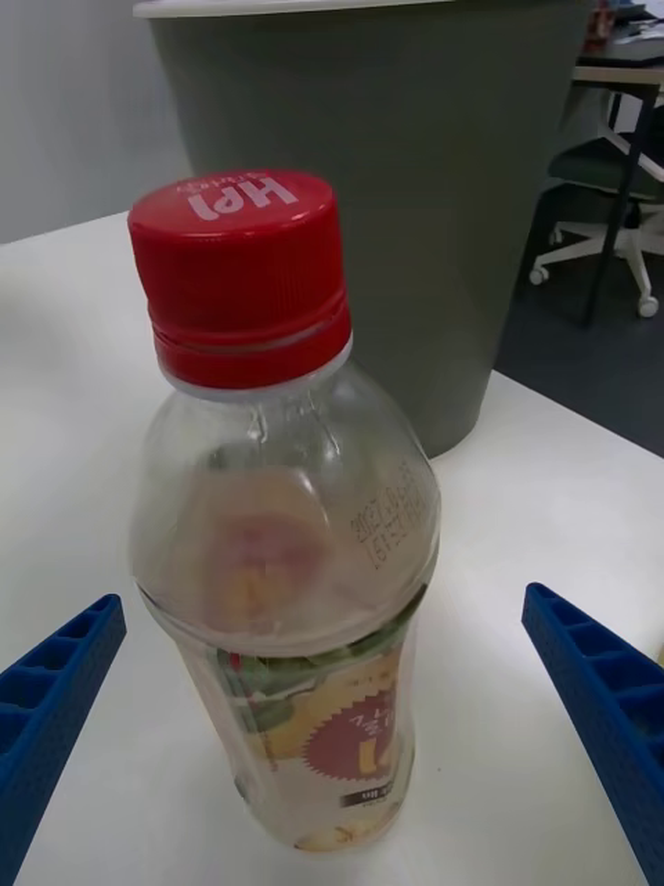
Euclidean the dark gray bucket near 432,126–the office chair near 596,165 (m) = 1.98
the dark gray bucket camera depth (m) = 0.20
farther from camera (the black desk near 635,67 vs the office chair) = office chair
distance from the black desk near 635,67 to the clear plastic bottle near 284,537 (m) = 1.82
